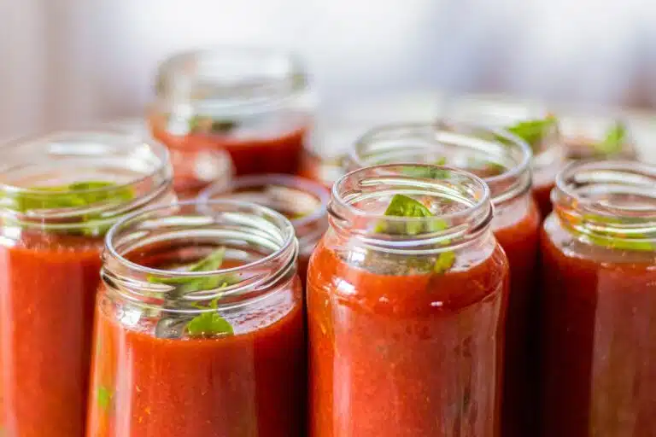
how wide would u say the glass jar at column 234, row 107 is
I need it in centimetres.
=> 7.5
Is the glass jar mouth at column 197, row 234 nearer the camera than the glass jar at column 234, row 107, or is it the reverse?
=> glass jar mouth
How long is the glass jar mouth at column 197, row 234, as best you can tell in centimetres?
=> 6.8
